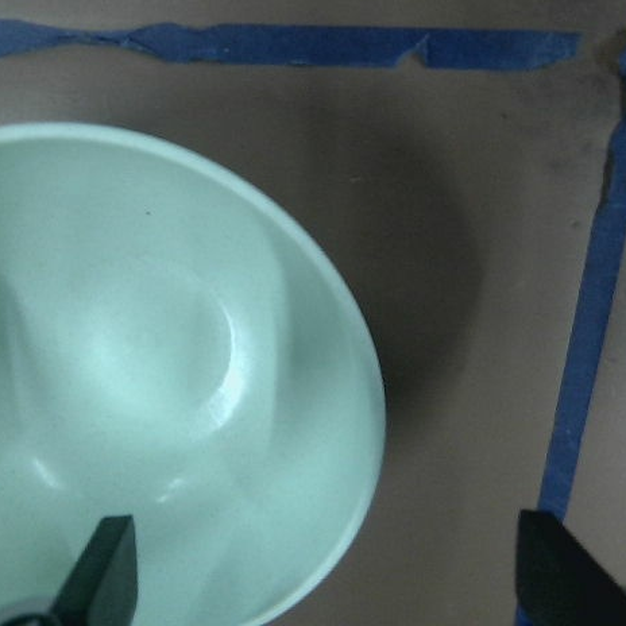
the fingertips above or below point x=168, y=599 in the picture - above
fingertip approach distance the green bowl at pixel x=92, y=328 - 1.3 in
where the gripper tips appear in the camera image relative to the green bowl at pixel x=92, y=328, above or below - below
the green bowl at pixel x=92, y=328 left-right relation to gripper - left
